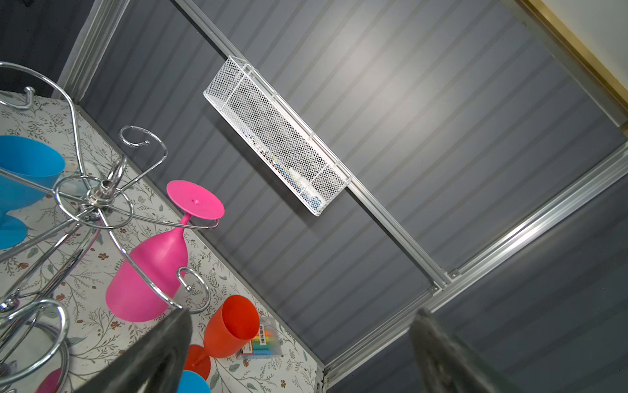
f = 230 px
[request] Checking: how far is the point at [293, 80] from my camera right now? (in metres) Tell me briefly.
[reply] The camera sees the point at [293, 80] at a depth of 0.600 m.
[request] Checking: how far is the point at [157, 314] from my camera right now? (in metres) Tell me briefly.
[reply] The camera sees the point at [157, 314] at a depth of 0.302 m.
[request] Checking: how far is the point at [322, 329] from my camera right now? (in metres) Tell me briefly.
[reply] The camera sees the point at [322, 329] at a depth of 0.741 m.
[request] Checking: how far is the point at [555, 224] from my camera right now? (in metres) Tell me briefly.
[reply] The camera sees the point at [555, 224] at a depth of 0.551 m.
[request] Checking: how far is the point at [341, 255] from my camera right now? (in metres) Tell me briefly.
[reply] The camera sees the point at [341, 255] at a depth of 0.680 m.
